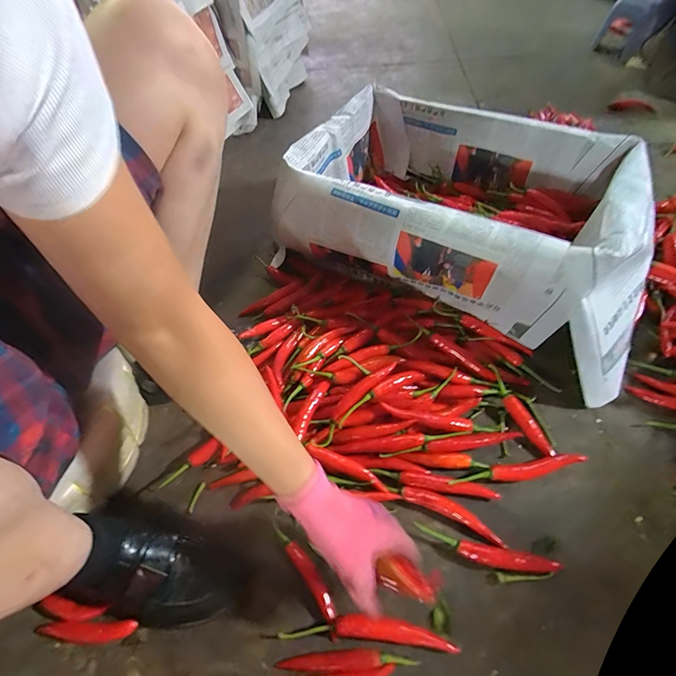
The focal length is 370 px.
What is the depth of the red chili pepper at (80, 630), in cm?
40.9
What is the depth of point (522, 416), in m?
0.505
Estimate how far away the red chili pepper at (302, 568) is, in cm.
43.0
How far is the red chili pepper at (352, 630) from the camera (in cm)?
39.5
